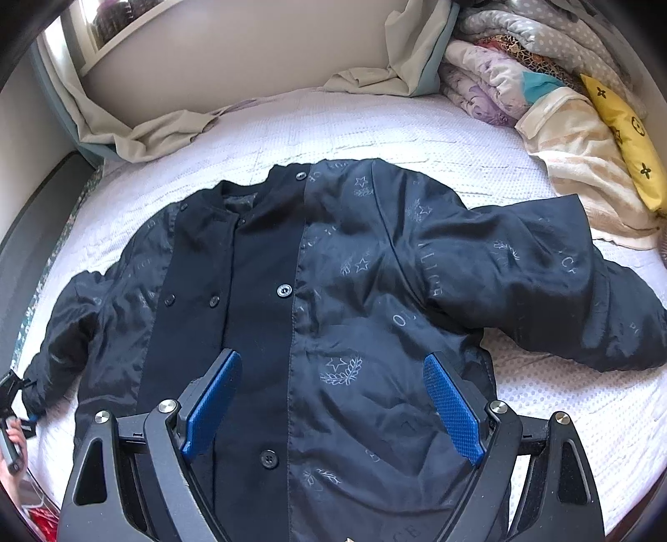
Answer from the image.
Find a dark navy jacket. Give the pixel, then the depth in millimetres.
334,300, 219 mm
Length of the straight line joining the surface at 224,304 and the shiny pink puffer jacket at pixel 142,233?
Can't see any shiny pink puffer jacket
